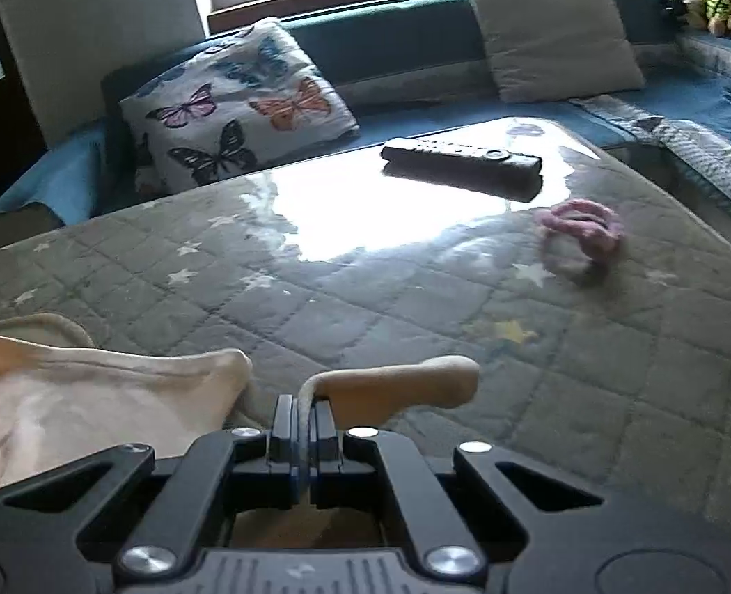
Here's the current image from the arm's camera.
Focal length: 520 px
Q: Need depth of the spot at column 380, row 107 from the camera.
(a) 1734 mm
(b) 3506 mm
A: (a)
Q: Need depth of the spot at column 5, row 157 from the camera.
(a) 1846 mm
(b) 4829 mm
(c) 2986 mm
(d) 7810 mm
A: (a)
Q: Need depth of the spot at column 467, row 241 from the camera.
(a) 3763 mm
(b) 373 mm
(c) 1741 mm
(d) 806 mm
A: (b)
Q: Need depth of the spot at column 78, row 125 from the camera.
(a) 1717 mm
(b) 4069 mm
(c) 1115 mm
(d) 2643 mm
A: (a)
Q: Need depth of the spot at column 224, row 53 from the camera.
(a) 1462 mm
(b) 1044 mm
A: (a)
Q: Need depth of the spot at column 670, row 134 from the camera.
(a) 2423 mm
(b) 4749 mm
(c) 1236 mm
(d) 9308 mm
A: (c)
